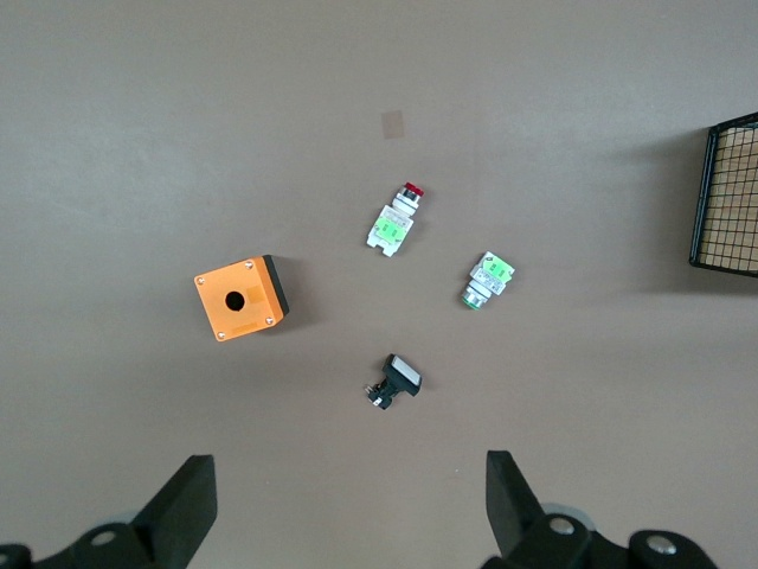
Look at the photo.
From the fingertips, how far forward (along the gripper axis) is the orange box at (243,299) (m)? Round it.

0.35 metres

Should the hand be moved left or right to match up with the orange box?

Left

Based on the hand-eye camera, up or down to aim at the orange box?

Up

